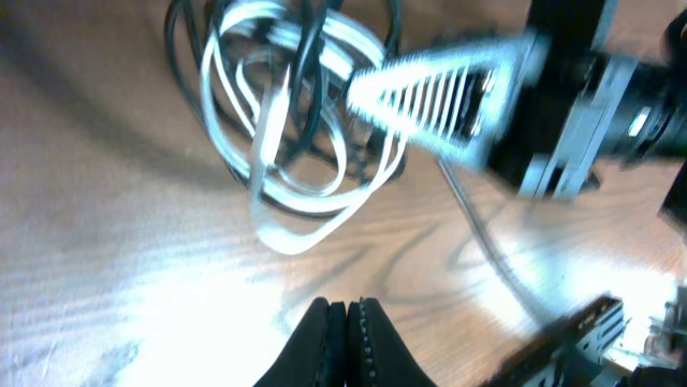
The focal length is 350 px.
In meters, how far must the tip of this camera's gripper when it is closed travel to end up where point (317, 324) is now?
0.02

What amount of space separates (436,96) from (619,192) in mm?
596

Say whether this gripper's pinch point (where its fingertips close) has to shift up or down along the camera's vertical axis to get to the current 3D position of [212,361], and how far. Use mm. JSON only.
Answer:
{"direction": "down", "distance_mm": 81}

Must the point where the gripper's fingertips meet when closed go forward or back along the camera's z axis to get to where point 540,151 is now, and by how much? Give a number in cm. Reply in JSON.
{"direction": "forward", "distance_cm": 5.7}

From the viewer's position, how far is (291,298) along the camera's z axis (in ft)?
0.88

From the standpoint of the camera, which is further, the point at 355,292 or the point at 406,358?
the point at 355,292

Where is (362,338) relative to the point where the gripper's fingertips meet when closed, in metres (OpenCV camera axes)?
(0.004, -0.004, -0.023)

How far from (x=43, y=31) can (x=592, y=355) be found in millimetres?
677

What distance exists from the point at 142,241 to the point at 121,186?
3.5cm

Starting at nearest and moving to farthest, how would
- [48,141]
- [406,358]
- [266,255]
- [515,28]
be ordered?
1. [406,358]
2. [48,141]
3. [266,255]
4. [515,28]

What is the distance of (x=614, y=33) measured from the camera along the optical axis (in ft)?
1.80

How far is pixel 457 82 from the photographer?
6.38 inches

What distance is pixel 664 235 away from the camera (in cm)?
70.8

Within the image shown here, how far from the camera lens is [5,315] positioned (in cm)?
18.1

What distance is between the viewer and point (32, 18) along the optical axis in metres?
0.18

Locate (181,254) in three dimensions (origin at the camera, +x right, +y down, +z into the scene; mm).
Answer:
(-107, 39, 226)

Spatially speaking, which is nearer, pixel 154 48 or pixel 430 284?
pixel 154 48

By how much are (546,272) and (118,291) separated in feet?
1.59

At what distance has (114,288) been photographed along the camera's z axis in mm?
206

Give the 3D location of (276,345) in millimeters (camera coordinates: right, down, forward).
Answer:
(-53, 115, 263)

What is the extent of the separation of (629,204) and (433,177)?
0.49 metres

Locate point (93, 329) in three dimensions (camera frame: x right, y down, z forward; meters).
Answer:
(-0.147, 0.079, 0.201)

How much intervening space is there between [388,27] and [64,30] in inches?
9.18

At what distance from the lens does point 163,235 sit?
8.64 inches

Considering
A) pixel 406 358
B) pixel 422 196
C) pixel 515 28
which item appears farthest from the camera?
pixel 515 28

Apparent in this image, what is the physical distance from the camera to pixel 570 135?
0.469 feet

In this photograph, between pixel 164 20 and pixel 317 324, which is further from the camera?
pixel 164 20
